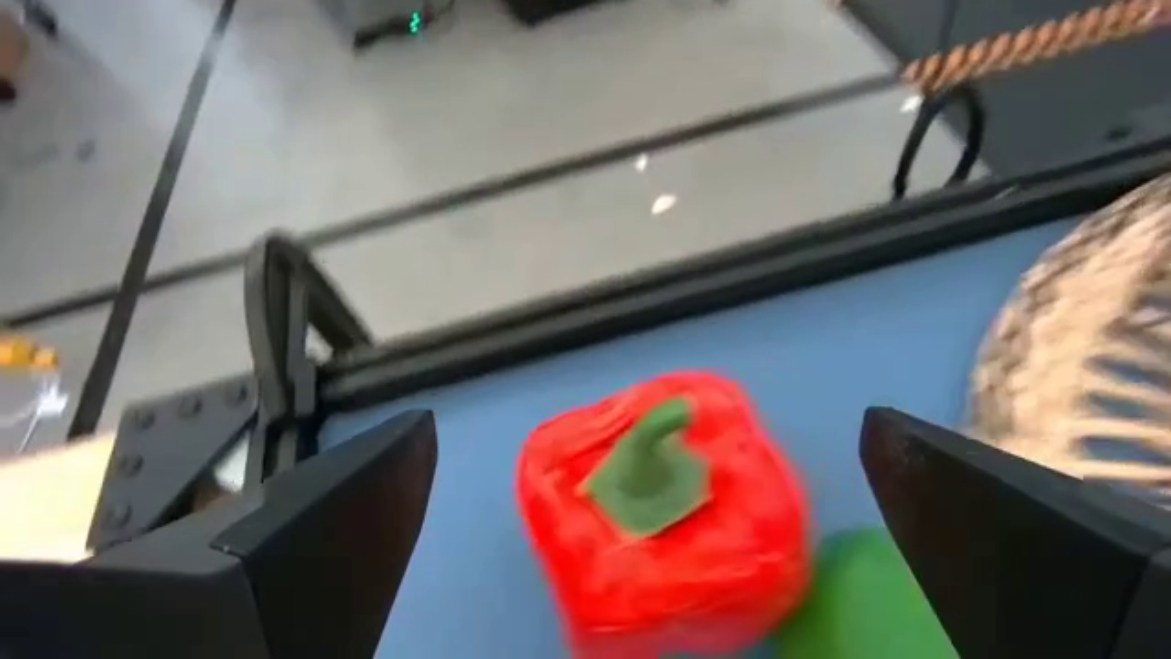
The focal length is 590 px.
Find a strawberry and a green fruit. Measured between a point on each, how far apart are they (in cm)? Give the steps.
Strawberry: at (663, 509), depth ≈ 13.0 cm
Green fruit: at (877, 595), depth ≈ 14.5 cm
Offset in the image plane ≈ 6.1 cm
Depth offset = 14.5 − 13.0 = 1.5 cm
Total distance = √(offset in the image plane² + depth offset²) = √(6.1² + 1.5²) = 6.3 cm
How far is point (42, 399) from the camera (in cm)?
131.2
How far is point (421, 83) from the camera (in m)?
1.871
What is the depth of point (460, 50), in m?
1.944
